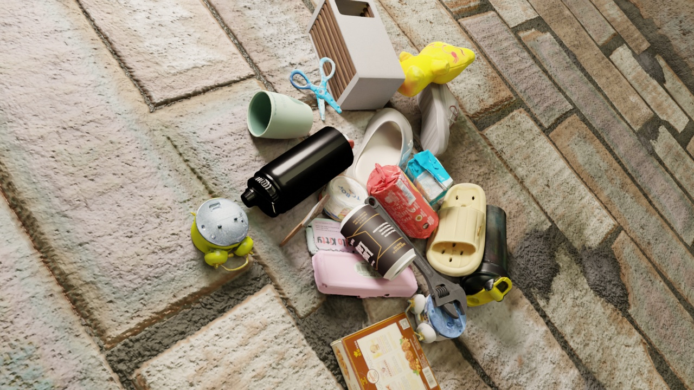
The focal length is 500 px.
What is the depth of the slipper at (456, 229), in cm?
100.4
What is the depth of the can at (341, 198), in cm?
92.4
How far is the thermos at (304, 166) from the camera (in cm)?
86.0
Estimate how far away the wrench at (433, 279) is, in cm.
89.9
